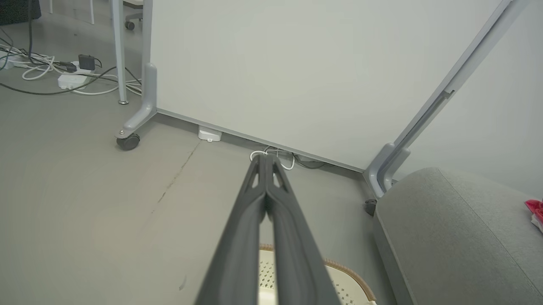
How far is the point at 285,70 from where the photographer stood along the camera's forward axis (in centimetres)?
68.9

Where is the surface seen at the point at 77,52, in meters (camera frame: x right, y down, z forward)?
(-1.101, -0.535, 1.118)

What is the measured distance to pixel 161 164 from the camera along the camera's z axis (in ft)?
2.222

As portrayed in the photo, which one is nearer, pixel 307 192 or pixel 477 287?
pixel 477 287

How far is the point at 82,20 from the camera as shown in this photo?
1.539m

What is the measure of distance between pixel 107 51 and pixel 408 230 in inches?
68.23

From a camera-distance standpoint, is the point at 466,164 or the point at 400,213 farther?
the point at 466,164

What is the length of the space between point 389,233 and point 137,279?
630mm

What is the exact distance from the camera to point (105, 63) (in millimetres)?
1109

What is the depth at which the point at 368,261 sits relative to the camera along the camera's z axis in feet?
2.096

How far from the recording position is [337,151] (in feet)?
2.843

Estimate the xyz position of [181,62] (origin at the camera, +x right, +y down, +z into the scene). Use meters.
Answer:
(-0.303, -0.281, 0.690)

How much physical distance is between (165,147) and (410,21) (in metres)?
0.883

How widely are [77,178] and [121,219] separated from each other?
0.186 meters

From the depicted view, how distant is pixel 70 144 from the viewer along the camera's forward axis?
618 millimetres

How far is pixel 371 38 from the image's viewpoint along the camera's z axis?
622 mm
